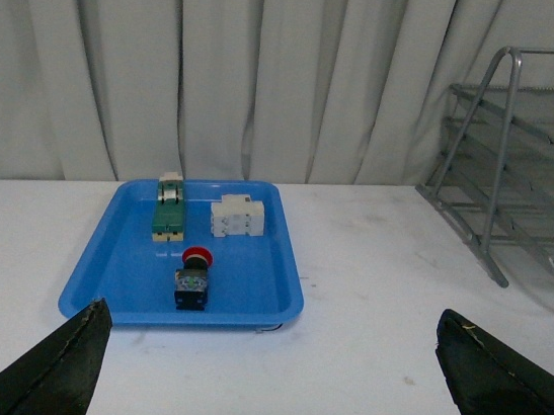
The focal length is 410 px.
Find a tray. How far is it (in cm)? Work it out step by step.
Position in the image: (130, 265)
Endpoints: (85, 249), (293, 256)
Size in pixels = sqrt((293 - 85)**2 + (256 - 249)**2) = 208 px
Actual size ~ 26.5 cm
Distance from the camera = focal length * actual size / size in pixels = 410 * 26.5 / 208 = 52.2 cm
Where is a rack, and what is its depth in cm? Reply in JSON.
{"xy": [499, 174], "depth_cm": 50.9}
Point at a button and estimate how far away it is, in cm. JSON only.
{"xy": [192, 280], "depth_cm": 46.0}
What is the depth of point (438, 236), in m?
0.610
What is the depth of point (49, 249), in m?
0.563
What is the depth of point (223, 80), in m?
0.633
